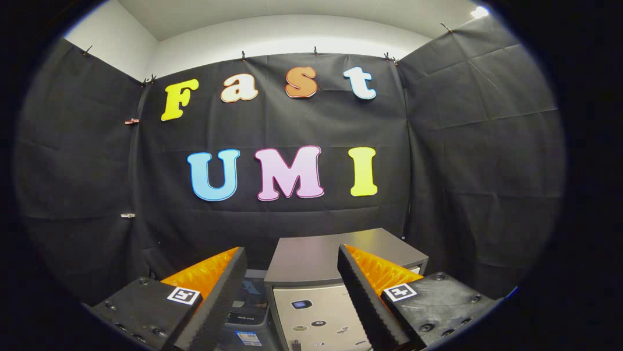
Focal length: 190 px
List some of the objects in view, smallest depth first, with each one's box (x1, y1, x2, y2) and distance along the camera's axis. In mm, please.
- blue letter U: [187, 149, 240, 201]; 1014 mm
- yellow letter I: [348, 147, 378, 196]; 1022 mm
- pink letter M: [255, 146, 324, 201]; 1028 mm
- yellow letter F: [161, 79, 199, 121]; 1049 mm

